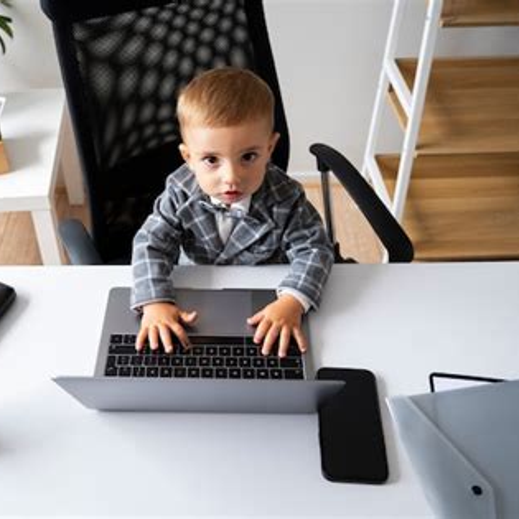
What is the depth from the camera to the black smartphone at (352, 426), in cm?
75.0
